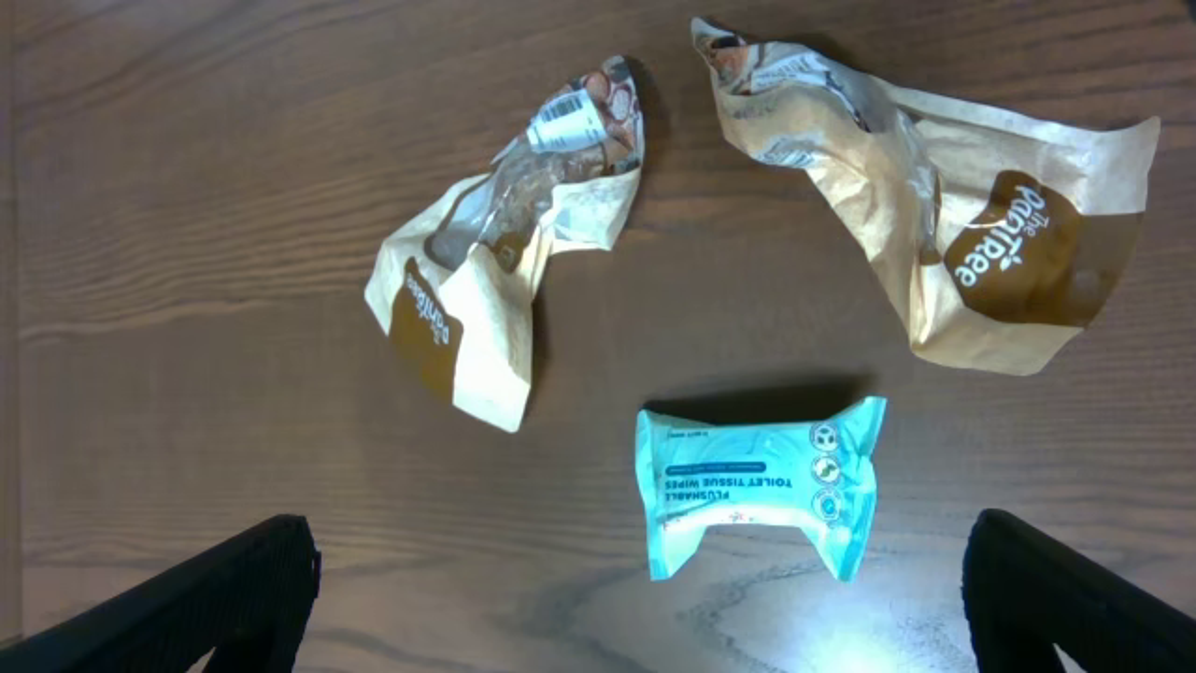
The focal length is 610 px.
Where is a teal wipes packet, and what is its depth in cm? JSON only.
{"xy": [774, 475], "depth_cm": 27.9}
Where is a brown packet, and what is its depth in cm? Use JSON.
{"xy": [537, 208], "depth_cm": 33.1}
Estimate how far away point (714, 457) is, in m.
0.292
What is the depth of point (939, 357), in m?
0.243
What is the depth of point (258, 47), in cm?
45.8
